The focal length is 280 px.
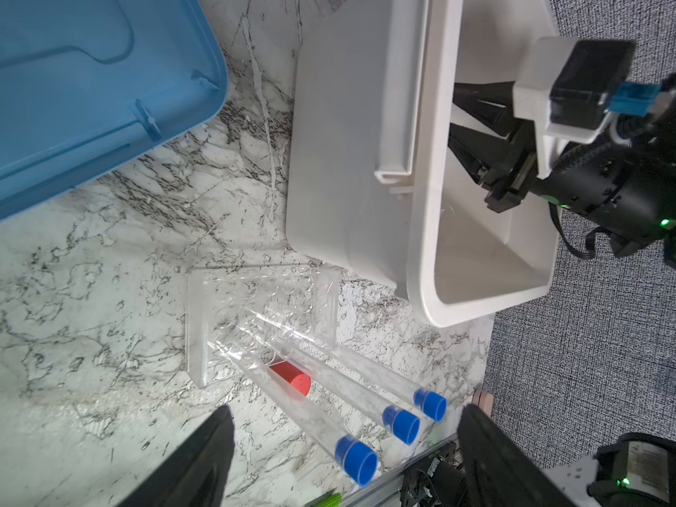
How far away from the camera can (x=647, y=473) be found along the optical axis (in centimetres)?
27.6

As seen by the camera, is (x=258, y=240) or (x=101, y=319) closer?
(x=101, y=319)

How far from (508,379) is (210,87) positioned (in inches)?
34.79

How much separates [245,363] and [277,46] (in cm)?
27.1

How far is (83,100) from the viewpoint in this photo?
0.569ft

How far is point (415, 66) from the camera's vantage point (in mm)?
121

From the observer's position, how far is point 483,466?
0.245 feet

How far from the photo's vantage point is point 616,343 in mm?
618

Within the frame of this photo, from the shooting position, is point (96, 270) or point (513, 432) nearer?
point (96, 270)

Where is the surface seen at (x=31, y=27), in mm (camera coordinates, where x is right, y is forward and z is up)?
(-163, 158, 112)

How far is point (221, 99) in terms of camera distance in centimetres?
21.6

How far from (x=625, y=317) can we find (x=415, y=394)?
725 millimetres

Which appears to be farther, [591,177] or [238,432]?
[238,432]

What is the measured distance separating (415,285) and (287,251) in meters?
0.170

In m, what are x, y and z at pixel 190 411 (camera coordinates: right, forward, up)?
(-0.123, 0.236, -0.124)

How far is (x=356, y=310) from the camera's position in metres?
0.366

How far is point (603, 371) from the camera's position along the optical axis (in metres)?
0.624

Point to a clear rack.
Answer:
(209,334)
